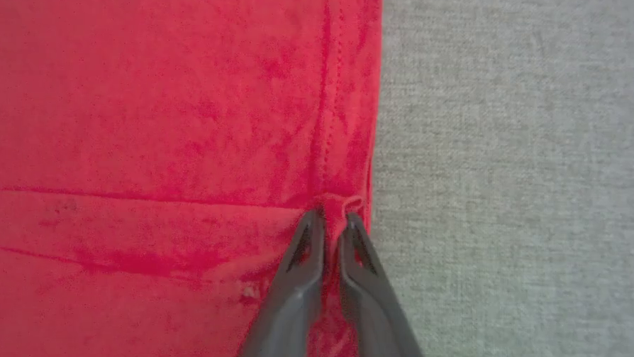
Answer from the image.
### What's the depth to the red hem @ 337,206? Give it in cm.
9.7 cm

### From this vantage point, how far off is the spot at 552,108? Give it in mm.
106 mm

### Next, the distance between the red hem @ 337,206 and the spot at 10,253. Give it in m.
0.101 m

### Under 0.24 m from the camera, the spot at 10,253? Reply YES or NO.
YES

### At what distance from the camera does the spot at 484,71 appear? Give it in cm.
11.0 cm

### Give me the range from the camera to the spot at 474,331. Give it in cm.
9.5 cm

